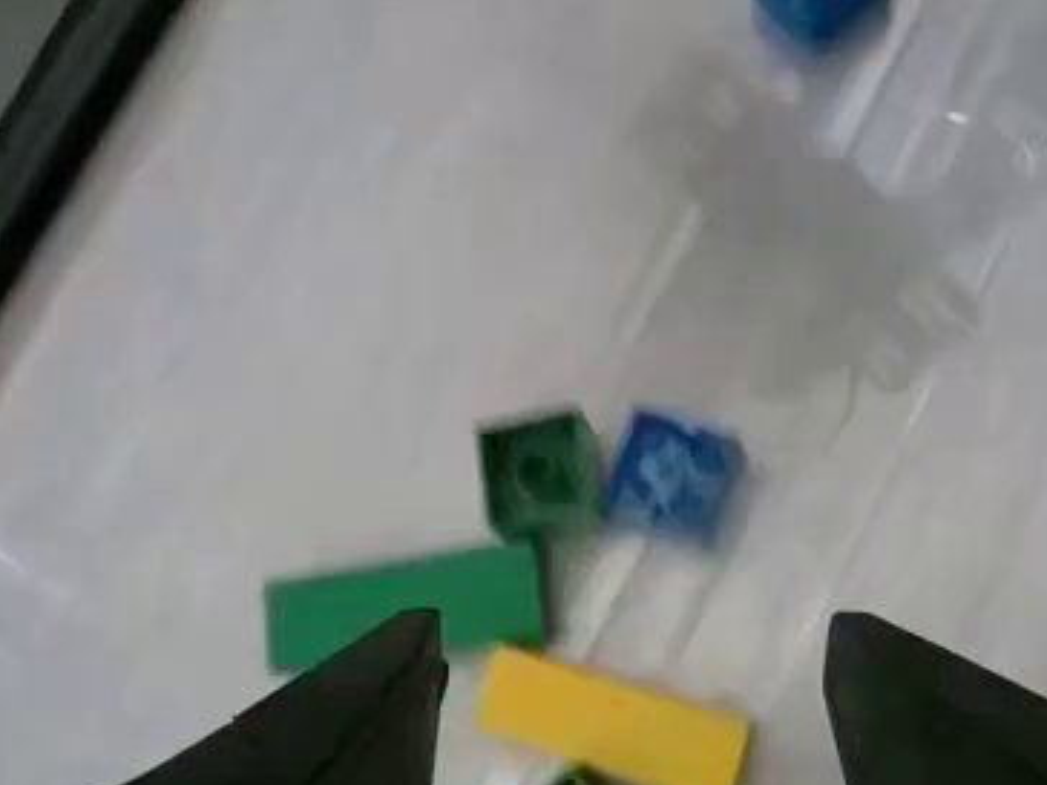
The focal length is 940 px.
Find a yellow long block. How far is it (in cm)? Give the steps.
Pixel: (611, 731)
Opposite edges: (479, 689), (742, 765)
Size in pixels = sqrt((742 - 479)^2 + (765 - 689)^2) = 274 px
True size ≈ 7.6 cm
Distance from the camera = focal length * true size / size in pixels = 940 * 7.6 / 274 = 26.1 cm
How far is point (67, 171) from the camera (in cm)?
38.5
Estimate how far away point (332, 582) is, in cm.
29.3
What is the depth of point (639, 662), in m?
0.278
